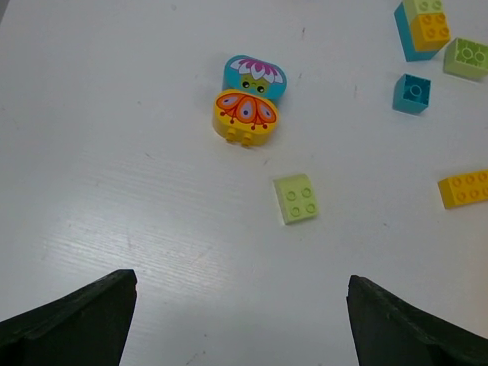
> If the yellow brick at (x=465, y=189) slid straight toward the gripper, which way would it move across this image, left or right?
left
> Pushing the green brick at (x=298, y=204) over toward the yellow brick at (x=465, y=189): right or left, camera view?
right
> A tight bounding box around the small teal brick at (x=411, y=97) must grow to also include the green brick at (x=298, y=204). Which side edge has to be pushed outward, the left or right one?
left
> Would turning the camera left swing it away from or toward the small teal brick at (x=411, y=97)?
away from
